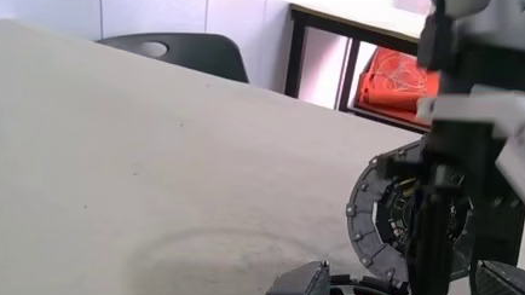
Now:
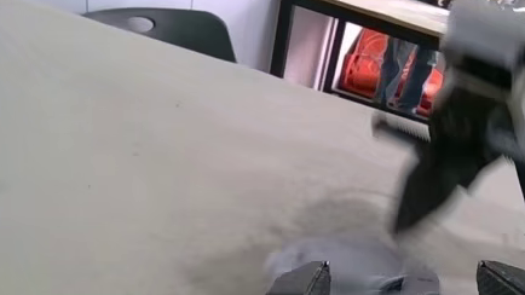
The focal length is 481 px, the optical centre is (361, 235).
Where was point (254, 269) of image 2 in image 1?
[250, 288]
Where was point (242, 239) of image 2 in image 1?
[240, 259]
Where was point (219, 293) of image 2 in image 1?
out of view
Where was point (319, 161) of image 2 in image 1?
[324, 177]
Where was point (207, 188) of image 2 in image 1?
[207, 206]
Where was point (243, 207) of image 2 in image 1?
[243, 225]
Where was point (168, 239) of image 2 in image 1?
[163, 260]
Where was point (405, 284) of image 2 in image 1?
moved
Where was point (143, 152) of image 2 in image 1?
[144, 172]
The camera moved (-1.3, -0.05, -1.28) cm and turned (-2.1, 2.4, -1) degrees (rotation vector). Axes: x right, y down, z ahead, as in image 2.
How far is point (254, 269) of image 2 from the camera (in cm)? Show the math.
Match in image 1: (250, 288)
Lens distortion: small
With the camera's turn undone = (250, 288) rotated by (2.1, -2.4, 1) degrees = (228, 269)
Disparity in x = 228 − 254 = -26 px
Pixels from centre = 228 − 361 = -133 px
Depth = (focal length × move right − pixels from centre × move ahead) ÷ disparity = (481 × (-1.3) − (-133) × (-1.28)) ÷ (-26) = (-625.3 − 170.24) ÷ (-26) = -795.54 ÷ (-26) = 30.6 cm
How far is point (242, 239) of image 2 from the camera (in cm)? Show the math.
Match in image 1: (240, 259)
Lens distortion: small
With the camera's turn undone = (240, 259) rotated by (2.1, -2.4, 1) degrees = (218, 239)
Disparity in x = 218 − 242 = -24 px
Pixels from centre = 218 − 361 = -143 px
Depth = (focal length × move right − pixels from centre × move ahead) ÷ disparity = (481 × (-1.3) − (-143) × (-1.28)) ÷ (-24) = (-625.3 − 183.04) ÷ (-24) = -808.34 ÷ (-24) = 33.7 cm
